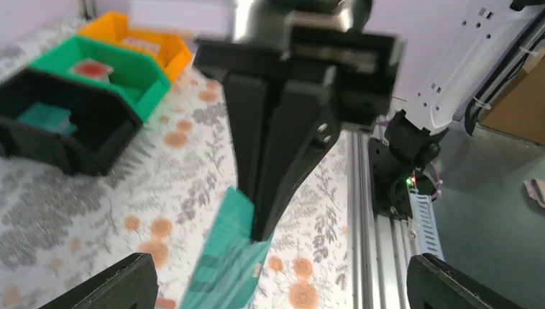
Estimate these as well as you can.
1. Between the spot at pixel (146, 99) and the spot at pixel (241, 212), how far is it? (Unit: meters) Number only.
0.464
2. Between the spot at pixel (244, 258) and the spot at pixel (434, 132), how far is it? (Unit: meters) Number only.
0.430
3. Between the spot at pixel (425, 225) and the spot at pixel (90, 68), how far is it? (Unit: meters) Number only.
0.654
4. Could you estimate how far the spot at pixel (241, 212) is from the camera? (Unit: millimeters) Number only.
137
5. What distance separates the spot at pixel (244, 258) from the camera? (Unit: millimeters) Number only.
153
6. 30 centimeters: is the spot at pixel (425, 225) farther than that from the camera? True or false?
True
